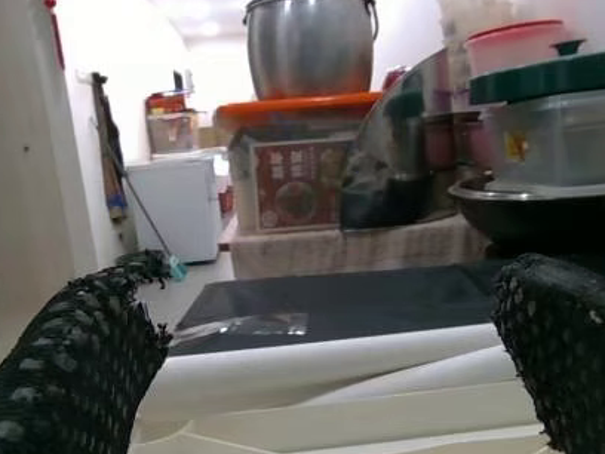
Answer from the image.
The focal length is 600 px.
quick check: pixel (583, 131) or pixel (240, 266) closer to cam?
Pixel (583, 131)

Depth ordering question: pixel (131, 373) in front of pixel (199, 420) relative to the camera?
Yep

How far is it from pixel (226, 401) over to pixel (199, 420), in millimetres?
Approximately 21 millimeters

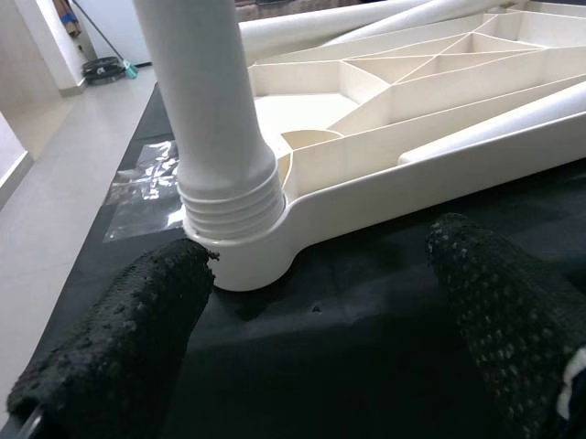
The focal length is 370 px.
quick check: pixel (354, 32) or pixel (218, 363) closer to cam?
Pixel (218, 363)

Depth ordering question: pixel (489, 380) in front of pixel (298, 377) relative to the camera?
Yep

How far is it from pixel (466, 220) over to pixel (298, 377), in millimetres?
Approximately 99 millimeters

